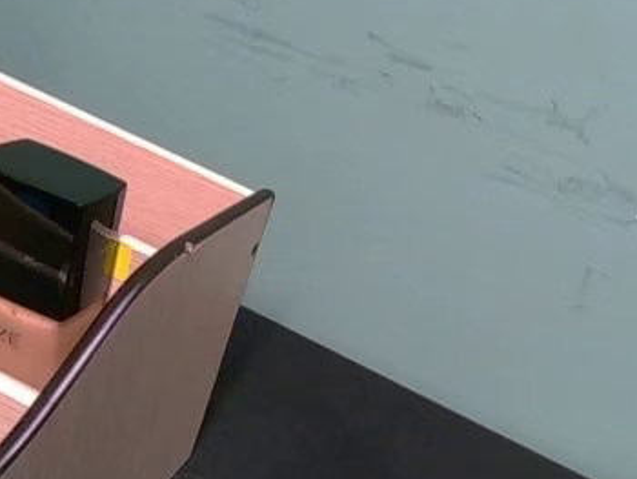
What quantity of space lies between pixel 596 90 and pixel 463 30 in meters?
0.077

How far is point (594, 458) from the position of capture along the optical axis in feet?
1.392

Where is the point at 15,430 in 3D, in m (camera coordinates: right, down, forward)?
(-0.073, 0.047, 0.177)

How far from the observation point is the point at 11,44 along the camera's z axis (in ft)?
1.617

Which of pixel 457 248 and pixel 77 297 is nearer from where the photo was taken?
pixel 77 297

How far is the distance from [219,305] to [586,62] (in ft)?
0.759

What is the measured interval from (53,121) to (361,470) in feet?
0.711

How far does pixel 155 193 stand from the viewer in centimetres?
28.9

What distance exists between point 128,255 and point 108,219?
0.019 metres

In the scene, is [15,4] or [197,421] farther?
[15,4]

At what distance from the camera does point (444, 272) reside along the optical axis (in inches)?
16.81

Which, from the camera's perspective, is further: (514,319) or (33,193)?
(514,319)

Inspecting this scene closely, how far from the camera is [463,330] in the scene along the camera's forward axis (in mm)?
433

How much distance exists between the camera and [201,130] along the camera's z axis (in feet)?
1.509

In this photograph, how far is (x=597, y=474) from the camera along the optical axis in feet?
1.397

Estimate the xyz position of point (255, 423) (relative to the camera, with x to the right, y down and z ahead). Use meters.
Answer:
(-0.032, 0.095, 0.367)

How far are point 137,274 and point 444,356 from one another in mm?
279

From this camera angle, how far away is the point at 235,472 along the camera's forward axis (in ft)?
1.092

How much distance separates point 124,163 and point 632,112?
0.832ft

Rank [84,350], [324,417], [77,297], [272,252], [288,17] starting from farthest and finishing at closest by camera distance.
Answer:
1. [272,252]
2. [288,17]
3. [324,417]
4. [77,297]
5. [84,350]

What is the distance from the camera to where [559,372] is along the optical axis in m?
0.418

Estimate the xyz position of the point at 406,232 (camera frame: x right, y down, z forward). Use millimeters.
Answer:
(53, -4, 429)

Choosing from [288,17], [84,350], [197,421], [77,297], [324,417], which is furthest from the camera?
[288,17]
